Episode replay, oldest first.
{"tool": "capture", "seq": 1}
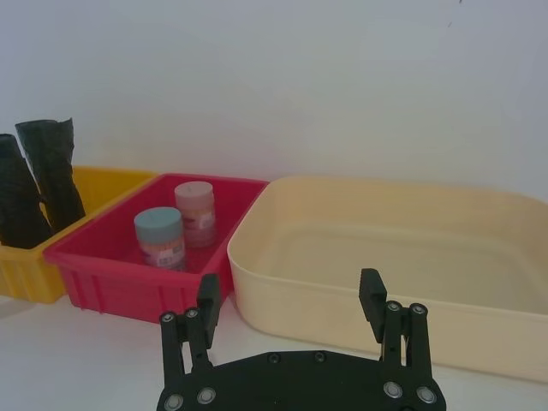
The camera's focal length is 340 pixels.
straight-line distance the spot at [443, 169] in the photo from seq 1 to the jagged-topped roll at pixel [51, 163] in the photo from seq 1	54 cm
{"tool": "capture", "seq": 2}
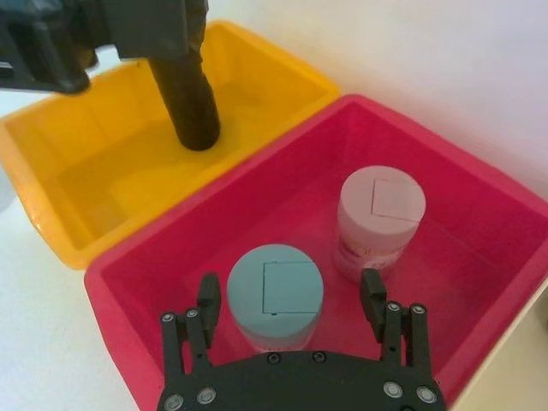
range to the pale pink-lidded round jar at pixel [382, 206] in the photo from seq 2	20 cm
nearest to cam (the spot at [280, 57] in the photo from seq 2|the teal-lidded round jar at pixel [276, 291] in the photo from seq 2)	The teal-lidded round jar at pixel [276, 291] in the photo from seq 2
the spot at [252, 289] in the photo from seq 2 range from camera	17 cm
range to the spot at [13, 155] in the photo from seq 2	26 cm
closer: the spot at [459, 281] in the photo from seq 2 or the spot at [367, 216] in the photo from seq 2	The spot at [367, 216] in the photo from seq 2
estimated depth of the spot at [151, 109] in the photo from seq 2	36 cm
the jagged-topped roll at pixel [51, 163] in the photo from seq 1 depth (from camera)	44 cm
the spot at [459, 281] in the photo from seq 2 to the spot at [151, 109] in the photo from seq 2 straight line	33 cm
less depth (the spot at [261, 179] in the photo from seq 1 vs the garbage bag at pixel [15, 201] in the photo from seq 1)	The garbage bag at pixel [15, 201] in the photo from seq 1
